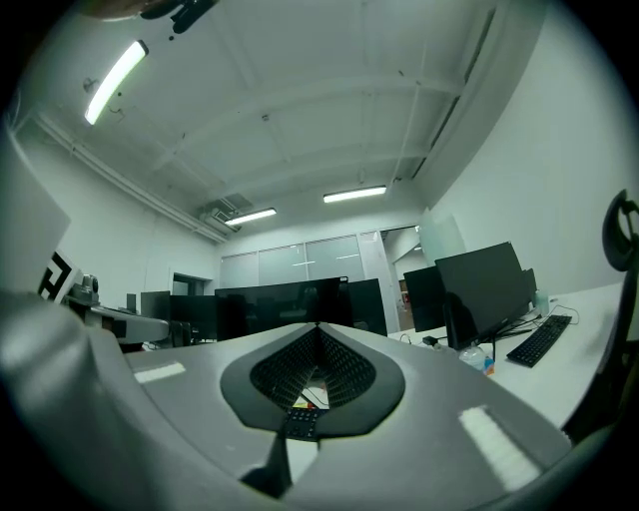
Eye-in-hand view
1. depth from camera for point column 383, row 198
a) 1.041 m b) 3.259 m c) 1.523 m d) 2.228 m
b
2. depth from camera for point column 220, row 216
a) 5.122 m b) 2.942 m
b
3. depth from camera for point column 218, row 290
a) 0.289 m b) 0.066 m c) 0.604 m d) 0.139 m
c
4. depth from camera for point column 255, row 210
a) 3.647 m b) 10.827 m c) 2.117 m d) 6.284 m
a
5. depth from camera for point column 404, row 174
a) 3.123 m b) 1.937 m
a
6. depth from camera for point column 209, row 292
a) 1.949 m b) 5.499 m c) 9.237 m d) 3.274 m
d
